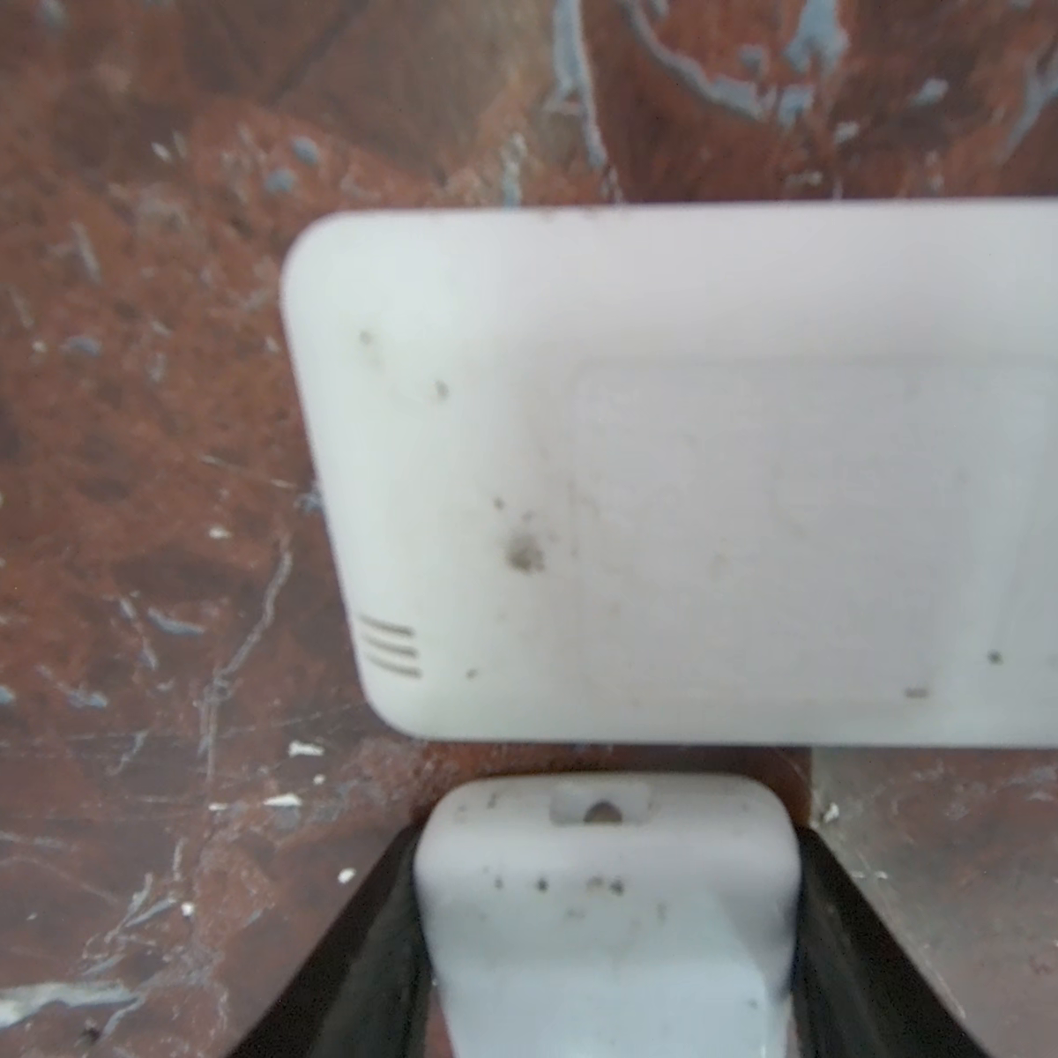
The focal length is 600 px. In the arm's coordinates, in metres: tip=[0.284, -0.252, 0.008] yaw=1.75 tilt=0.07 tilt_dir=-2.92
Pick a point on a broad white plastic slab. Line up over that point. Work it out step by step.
Broad white plastic slab: pixel (612, 938)
Going straight down, the gripper lands at: (614, 870)
Offset right in the picture ≈ 0.000 m
Offset up in the picture ≈ 0.002 m
Picture right, in the arm's axes = (cos(yaw), sin(yaw)) = (cos(1.75), sin(1.75)) = (-0.178, 0.984)
Picture up, in the arm's axes = (-sin(yaw), cos(yaw)) = (-0.984, -0.178)
Move = offset right × picture right + offset up × picture up = 0.000 × (-0.178, 0.984) + 0.002 × (-0.984, -0.178) = (-0.002, 0.000) m
Target = tip + move = (0.284, -0.252) + (-0.002, 0.000) = (0.282, -0.252) m
Length of the move = √((-0.002)² + 0.000²) = 0.002 m
Already lined up (within 0.02 m)? 0.002 < 0.02, so yes
